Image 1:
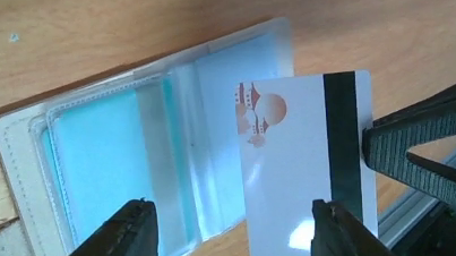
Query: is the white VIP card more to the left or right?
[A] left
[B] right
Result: B
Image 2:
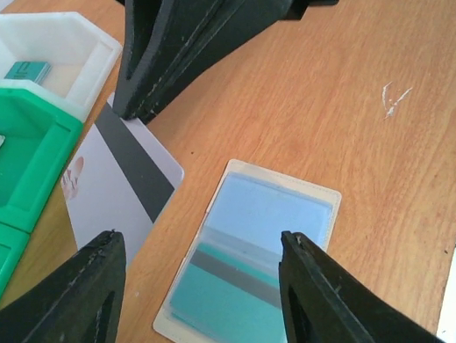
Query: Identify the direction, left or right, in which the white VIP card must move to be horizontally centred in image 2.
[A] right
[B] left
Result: A
